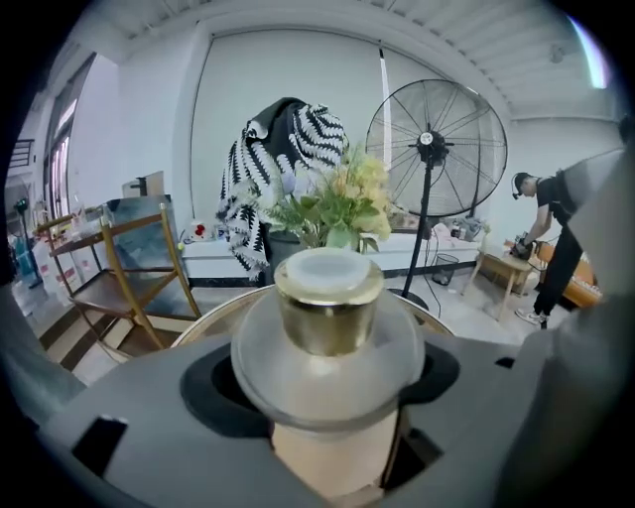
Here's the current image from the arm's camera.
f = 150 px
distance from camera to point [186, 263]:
100 cm
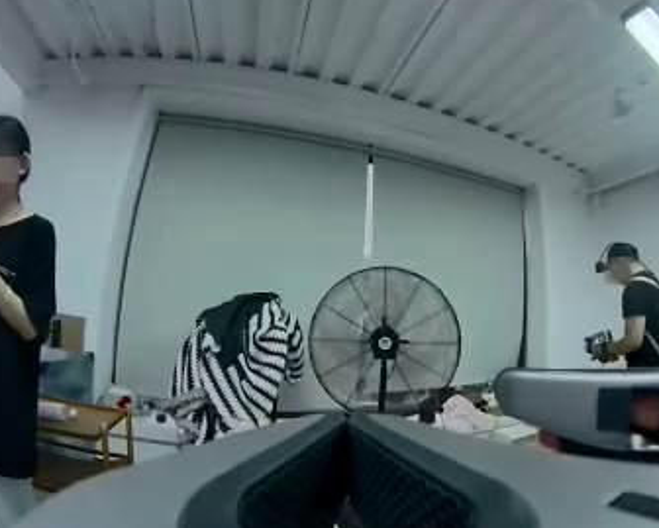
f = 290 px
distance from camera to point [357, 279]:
157 cm
